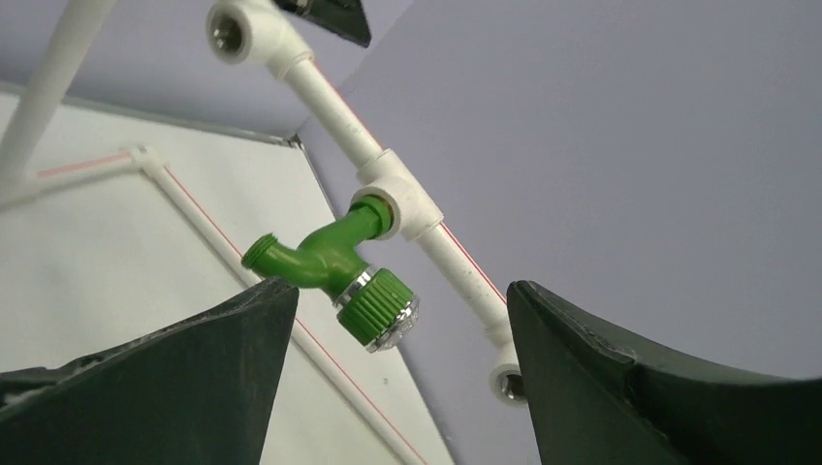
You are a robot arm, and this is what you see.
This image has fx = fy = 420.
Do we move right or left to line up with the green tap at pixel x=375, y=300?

left

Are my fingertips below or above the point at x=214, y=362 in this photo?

above

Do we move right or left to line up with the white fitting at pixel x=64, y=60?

left

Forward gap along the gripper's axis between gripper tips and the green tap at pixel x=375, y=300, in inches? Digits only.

0.9

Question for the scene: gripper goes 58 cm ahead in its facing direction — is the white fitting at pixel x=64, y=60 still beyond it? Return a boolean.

false

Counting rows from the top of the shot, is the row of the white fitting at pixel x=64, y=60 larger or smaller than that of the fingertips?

smaller

